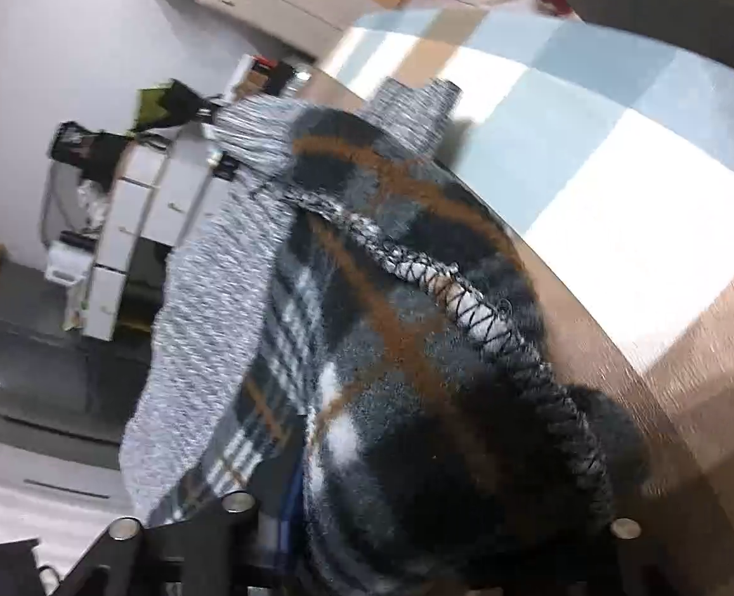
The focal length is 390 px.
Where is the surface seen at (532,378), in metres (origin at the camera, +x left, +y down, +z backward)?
(-0.029, 0.014, -0.065)

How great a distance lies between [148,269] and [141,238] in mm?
491

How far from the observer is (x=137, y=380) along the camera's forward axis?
158.1 cm

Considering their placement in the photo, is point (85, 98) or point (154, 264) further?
point (154, 264)

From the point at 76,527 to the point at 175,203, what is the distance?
257.2cm

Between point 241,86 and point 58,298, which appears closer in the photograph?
point 241,86

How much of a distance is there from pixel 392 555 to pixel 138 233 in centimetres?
145.2

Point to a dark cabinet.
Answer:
(14,354)

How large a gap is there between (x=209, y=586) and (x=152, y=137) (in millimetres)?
1497

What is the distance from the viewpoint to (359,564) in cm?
6.3

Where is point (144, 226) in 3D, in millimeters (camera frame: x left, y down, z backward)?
(779, -262, -1215)

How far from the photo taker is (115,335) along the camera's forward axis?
1497 millimetres

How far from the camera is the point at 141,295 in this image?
65.51 inches

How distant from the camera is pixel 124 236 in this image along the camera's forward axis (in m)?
1.208

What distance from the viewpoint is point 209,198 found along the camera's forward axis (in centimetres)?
124.1

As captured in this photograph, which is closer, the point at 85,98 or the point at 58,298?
the point at 85,98

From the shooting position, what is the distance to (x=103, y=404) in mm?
1590

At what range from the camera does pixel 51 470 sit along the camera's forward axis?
72.34 inches
